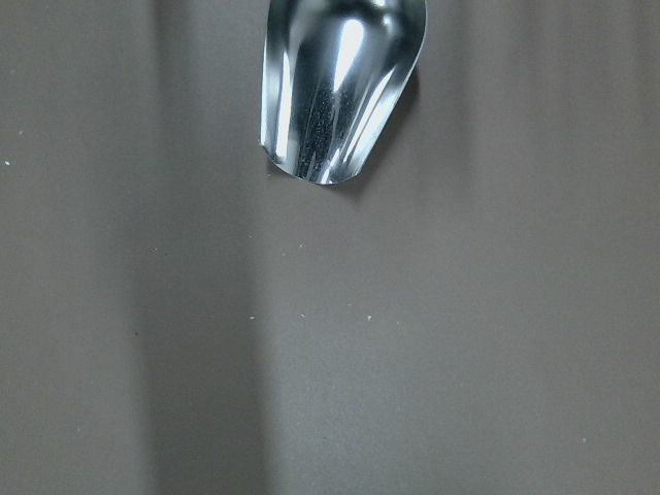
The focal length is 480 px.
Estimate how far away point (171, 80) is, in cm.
32.6
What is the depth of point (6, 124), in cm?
32.8
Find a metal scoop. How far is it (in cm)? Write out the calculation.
Pixel: (340, 57)
Opposite edges: (262, 87), (400, 93)
Apparent span = √((400 - 262)² + (93 - 87)²) = 138 px
True span ≈ 8.8 cm
Depth = focal length × true span / apparent span = 480 × 8.8 / 138 = 30.6 cm
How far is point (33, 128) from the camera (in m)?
0.33
